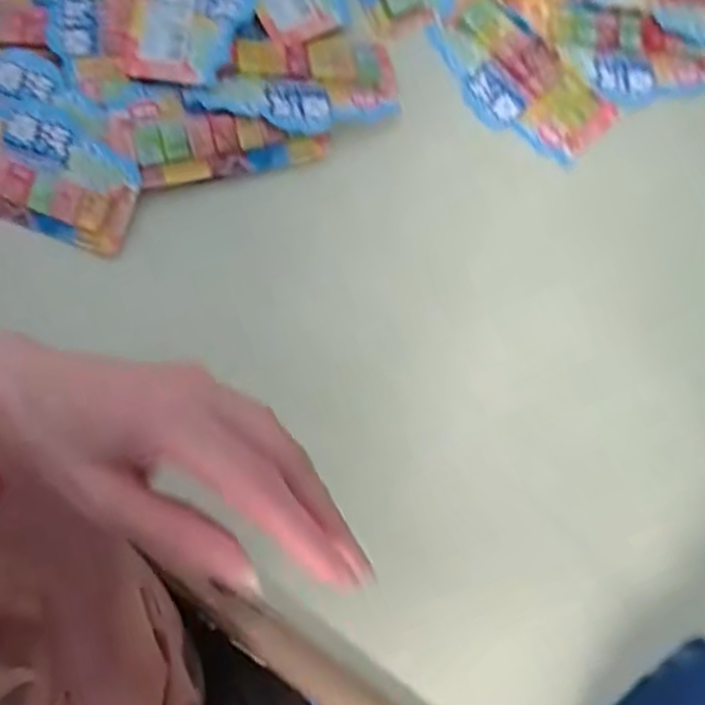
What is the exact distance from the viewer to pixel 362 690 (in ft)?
1.55

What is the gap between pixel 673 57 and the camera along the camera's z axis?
0.57 meters

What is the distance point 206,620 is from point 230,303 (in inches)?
9.00

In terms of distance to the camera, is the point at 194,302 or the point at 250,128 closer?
the point at 250,128

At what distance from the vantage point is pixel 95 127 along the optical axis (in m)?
0.46

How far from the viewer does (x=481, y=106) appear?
540 mm

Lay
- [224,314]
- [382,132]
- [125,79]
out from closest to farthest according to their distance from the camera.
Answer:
[125,79]
[382,132]
[224,314]

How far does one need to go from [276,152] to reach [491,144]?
6.29 inches

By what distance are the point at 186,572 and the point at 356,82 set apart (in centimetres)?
34.1

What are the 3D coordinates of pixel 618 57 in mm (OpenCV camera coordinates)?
(191, -220, 563)

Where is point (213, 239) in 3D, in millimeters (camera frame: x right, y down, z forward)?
(-106, -85, 526)

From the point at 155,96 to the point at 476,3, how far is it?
0.25m

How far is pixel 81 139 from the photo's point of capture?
0.45 metres

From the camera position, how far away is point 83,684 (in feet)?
1.01

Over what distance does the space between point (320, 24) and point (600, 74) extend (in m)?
0.21

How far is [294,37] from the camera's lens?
1.616ft

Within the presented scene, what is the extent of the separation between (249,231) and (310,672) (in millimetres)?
297

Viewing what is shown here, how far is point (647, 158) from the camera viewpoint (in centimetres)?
56.8

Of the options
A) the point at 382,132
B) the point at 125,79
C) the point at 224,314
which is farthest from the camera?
the point at 224,314

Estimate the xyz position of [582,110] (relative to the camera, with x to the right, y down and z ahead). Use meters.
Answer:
(0.164, -0.180, 0.557)

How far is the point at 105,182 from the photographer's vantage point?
0.45 m

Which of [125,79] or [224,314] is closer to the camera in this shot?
[125,79]

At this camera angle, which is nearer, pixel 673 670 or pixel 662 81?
pixel 673 670
